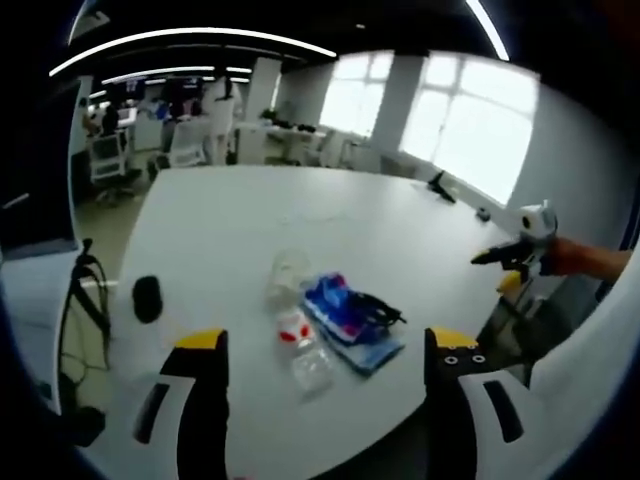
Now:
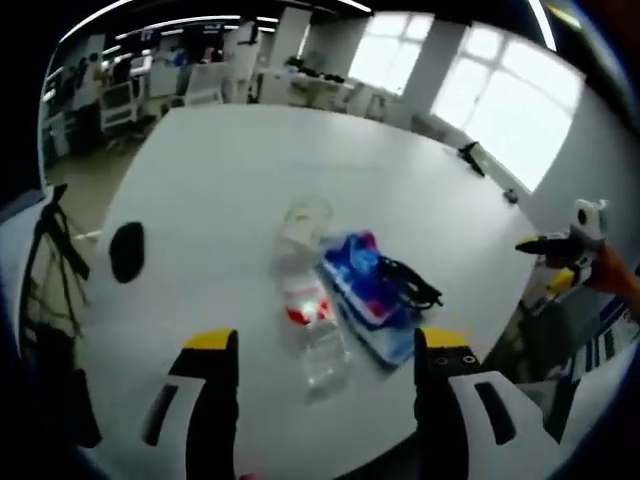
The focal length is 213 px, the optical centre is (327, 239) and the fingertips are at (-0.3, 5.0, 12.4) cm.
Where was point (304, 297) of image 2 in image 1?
[290, 323]
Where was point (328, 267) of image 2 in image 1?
[308, 303]
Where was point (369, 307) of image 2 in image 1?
[343, 329]
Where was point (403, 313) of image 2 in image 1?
[372, 331]
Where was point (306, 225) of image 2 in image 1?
[289, 273]
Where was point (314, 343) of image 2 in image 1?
[302, 357]
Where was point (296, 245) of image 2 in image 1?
[282, 288]
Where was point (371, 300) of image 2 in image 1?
[345, 324]
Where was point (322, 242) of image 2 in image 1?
[302, 285]
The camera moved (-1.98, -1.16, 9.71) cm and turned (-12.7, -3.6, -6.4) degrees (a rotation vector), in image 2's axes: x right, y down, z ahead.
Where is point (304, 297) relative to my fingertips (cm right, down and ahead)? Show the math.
Same point in image 1: (290, 323)
Lens distortion: too large to triangulate
Depth ≈ 21.7 cm
Right of the camera ≈ -2.4 cm
Down from the camera ≈ 6.1 cm
Offset = (right, down, depth) - fingertips = (-2.4, 6.1, 21.7) - (-0.3, 5.0, 12.4) = (-2.1, 1.1, 9.3) cm
Between the fingers? no
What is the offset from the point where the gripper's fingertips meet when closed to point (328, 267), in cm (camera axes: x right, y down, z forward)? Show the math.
Same point in image 1: (308, 303)
Lens distortion: too large to triangulate
Depth ≈ 29.3 cm
Right of the camera = (x - centre x) * depth / focal length = (328 - 327) * 29.3 / 213 = 0.1 cm
Down from the camera = (y - centre y) * depth / focal length = (267 - 239) * 29.3 / 213 = 3.9 cm
Offset = (right, down, depth) - fingertips = (0.1, 3.9, 29.3) - (-0.3, 5.0, 12.4) = (0.4, -1.1, 16.9) cm
Between the fingers? no
